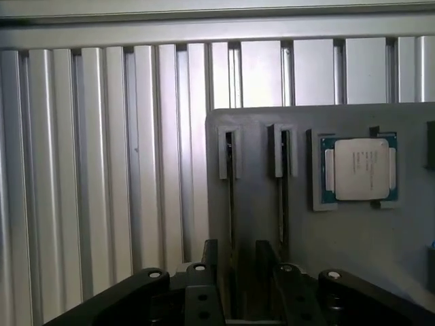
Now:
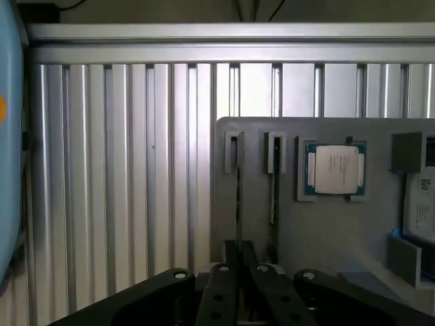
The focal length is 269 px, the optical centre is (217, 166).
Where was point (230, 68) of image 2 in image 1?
[229, 48]
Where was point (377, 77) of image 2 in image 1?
[411, 53]
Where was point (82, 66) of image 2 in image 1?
[44, 51]
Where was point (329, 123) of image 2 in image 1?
[349, 112]
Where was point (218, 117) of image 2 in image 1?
[213, 109]
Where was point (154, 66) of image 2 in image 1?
[134, 48]
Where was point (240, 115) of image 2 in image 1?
[241, 106]
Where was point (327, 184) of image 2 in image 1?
[350, 188]
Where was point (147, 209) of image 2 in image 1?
[131, 224]
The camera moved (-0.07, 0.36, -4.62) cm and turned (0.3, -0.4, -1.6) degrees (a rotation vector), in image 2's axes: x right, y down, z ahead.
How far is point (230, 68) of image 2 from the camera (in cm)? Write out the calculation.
Match in image 1: (229, 48)
Lens distortion: small
Corrected for the turn = (229, 48) rotated by (-0.3, 0.4, 1.6) degrees = (234, 50)
Disparity in y = 50 - 68 = -18 px
Pixels from centre = 50 - 166 = -116 px
Depth = (focal length * move down - pixels from centre * move ahead) / disparity = (269 * 0.36 - (-116) * (-4.62)) / (-18) = (96.84 - 535.92) / (-18) = -439.08 / (-18) = 24.4 cm
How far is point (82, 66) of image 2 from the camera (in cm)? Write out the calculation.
Match in image 1: (44, 51)
Lens distortion: small
Corrected for the turn = (44, 51) rotated by (-0.3, 0.4, 1.6) degrees = (50, 48)
Disparity in x = 50 - 82 = -32 px
Pixels from centre = 50 - 217 = -167 px
Depth = (focal length * move right - pixels from centre * move ahead) / disparity = (269 * (-0.07) - (-167) * (-4.62)) / (-32) = (-18.83 - 771.54) / (-32) = -790.37 / (-32) = 24.7 cm
